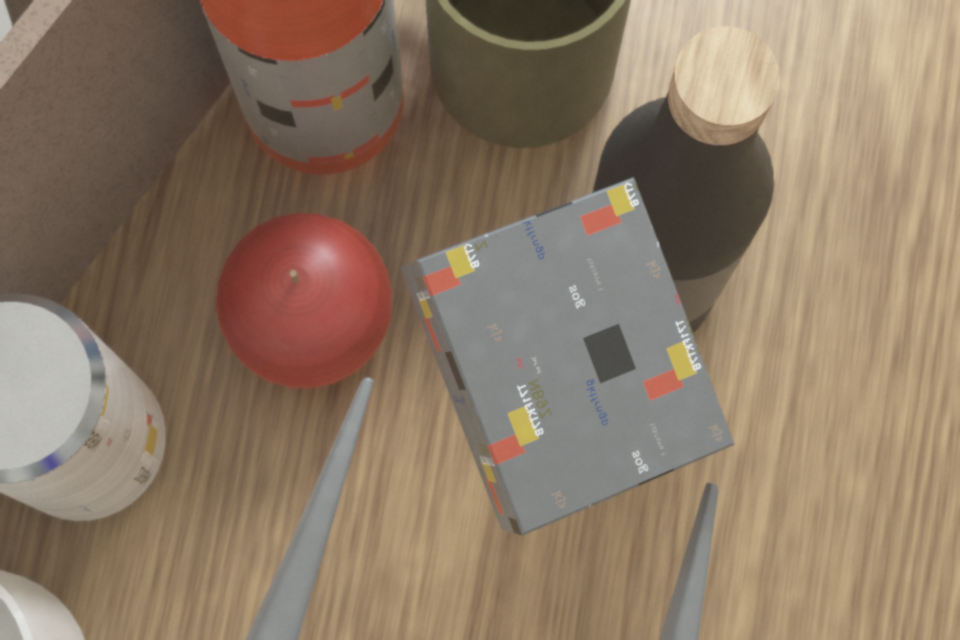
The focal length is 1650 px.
Give the depth of the spot at pixel (90, 441) relative to the camera. Answer: About 22.2 inches.
Camera distance of the box seen at (568, 357)? Answer: About 18.2 inches.
I need to know: is the bottle seen at (702, 161) over 30 inches from the camera? Answer: No.
